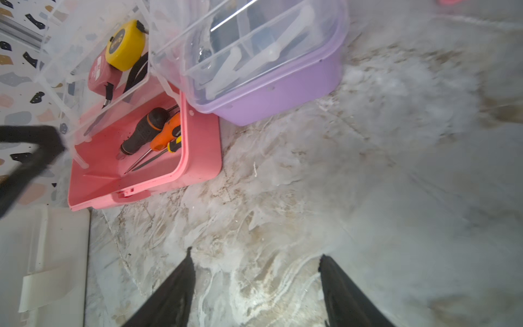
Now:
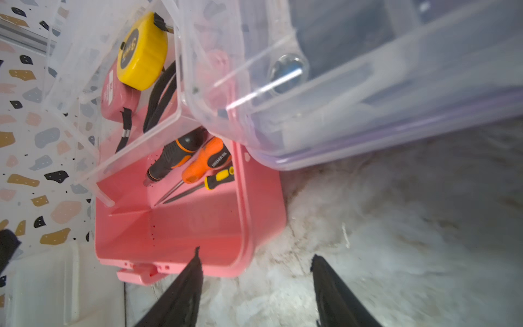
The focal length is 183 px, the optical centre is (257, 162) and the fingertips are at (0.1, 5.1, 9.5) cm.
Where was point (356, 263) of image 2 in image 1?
[259, 185]
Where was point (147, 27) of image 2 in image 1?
[131, 28]
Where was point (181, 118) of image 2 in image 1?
[149, 81]
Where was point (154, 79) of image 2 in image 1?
[133, 63]
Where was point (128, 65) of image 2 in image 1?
[115, 52]
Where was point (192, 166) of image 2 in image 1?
[159, 137]
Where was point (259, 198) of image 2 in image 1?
[200, 142]
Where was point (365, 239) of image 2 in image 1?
[264, 170]
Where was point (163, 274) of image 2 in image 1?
[128, 199]
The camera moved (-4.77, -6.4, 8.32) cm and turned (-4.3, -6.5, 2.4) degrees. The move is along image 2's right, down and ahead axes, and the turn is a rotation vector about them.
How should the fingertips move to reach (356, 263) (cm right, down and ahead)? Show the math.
In image 1: (259, 185)
Lens distortion: small
With the camera's turn undone = (259, 185) rotated by (4.3, 6.5, -2.4) degrees = (280, 171)
Parallax in y = 171 − 263 = -92 px
Pixels from centre = 171 − 162 = 9 px
Depth = (focal length × move down − pixels from centre × move ahead) ÷ parallax = (183 × (-6.4) − 9 × 8.32) ÷ (-92) = (-1171.2 − 74.88) ÷ (-92) = -1246.08 ÷ (-92) = 13.5 cm
Right of the camera ≈ 7.3 cm
Down from the camera ≈ 7.0 cm
Offset = (right, down, depth) − fingertips = (7.3, 7.0, 13.5) − (0.1, 5.1, 9.5) = (7.2, 1.9, 4.0) cm
Between the fingers? no
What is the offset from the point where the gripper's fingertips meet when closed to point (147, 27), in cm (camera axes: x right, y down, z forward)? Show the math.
In image 1: (131, 28)
Lens distortion: small
With the camera's turn undone = (131, 28) rotated by (4.3, 6.5, -2.4) degrees = (148, 21)
Parallax in y = 21 − 27 = -6 px, too small to triangulate
Depth by eye ≈ 14.6 cm
Right of the camera ≈ -8.8 cm
Down from the camera ≈ -10.1 cm
Offset = (right, down, depth) − fingertips = (-8.8, -10.1, 14.6) − (0.1, 5.1, 9.5) = (-8.9, -15.2, 5.1) cm
Between the fingers? no
